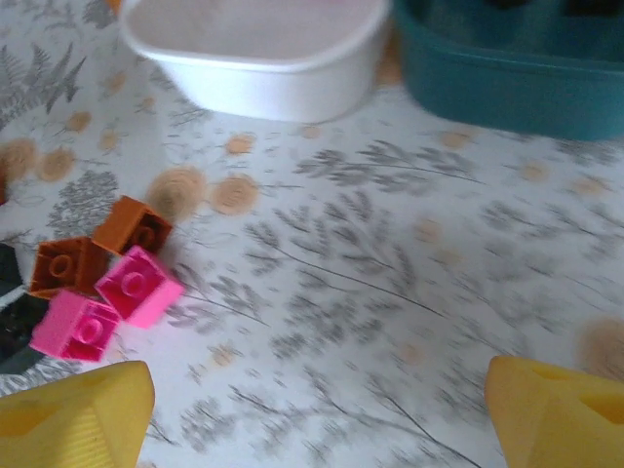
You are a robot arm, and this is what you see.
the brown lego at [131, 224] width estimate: 0.035 m.
